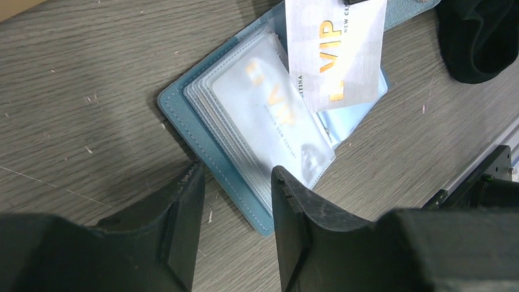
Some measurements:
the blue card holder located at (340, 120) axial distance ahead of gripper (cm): 5.0
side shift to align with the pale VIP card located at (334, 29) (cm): 5.2 right
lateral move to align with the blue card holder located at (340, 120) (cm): 7.0 right
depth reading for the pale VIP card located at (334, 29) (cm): 15.0
